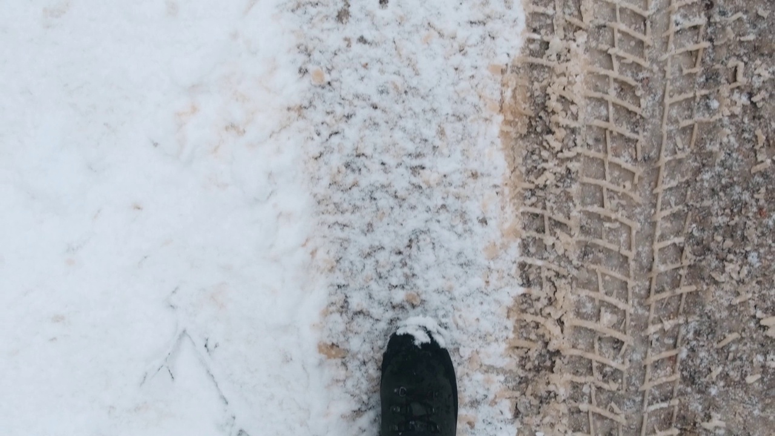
Prompt: Find the true width of the black boot.
(A) 4.4 inches (B) 2.8 inches
Response: A

Prompt: Need depth of the black boot from the camera.
(A) 36.7 inches (B) 19.6 inches
Response: A

